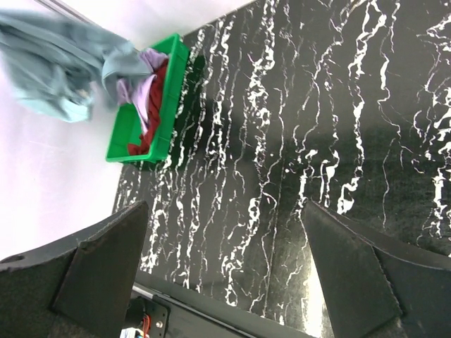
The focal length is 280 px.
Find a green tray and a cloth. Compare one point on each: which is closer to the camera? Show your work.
Green tray: pixel (127, 127), depth ≈ 89.6 cm
Cloth: pixel (53, 56), depth ≈ 57.7 cm
Compare the depths: 57.7 < 89.6
Answer: cloth
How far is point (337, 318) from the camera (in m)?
0.11
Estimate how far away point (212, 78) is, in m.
0.71
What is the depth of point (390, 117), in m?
0.41
